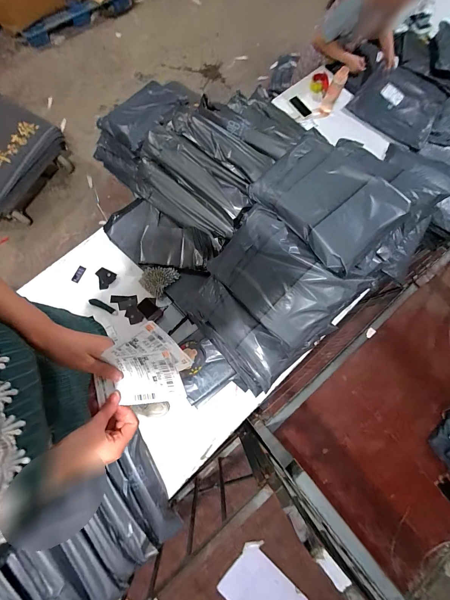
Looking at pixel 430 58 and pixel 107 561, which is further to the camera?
pixel 430 58

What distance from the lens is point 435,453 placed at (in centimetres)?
166.2

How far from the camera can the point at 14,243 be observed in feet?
6.611

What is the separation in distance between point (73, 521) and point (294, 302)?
1.127 meters

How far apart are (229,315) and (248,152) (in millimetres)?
757

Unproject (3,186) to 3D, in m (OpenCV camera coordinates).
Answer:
(-1.579, -0.806, 1.927)

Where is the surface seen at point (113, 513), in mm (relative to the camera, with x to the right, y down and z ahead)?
(-431, 822, 1044)

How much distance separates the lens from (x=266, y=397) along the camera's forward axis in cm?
127.6

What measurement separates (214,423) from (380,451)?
116.4 centimetres

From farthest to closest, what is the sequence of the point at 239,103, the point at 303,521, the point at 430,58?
the point at 430,58 > the point at 239,103 > the point at 303,521

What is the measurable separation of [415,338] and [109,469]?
6.293 ft

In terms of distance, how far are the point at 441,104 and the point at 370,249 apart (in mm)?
1548

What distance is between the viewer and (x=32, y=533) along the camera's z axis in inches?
36.94

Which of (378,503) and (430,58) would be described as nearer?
(378,503)

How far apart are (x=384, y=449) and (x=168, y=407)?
139.5 centimetres

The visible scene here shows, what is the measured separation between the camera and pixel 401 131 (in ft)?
5.271

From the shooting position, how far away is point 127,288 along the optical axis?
1322 mm

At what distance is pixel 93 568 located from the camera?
939 millimetres

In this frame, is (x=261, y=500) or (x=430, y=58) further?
(x=430, y=58)

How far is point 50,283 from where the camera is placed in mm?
1308

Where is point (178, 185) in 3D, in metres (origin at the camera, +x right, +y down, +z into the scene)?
(-0.217, -0.536, 1.269)

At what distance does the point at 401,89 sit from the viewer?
1.610 m

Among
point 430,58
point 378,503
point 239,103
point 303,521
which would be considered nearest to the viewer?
point 303,521
